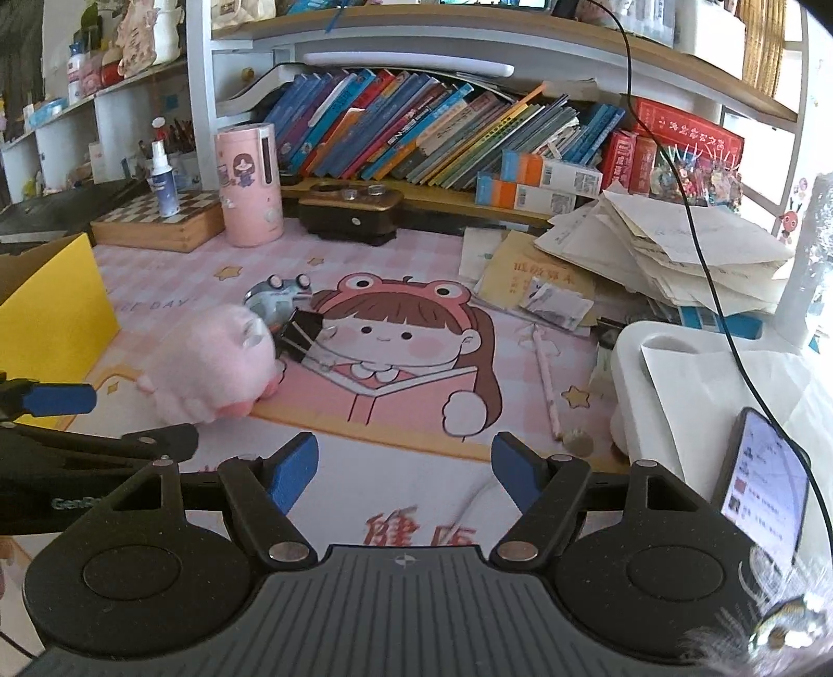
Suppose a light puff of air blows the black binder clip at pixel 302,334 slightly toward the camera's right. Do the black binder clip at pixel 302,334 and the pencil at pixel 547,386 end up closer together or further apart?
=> Closer together.
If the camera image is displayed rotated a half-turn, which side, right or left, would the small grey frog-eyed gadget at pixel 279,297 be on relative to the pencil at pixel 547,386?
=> Right.
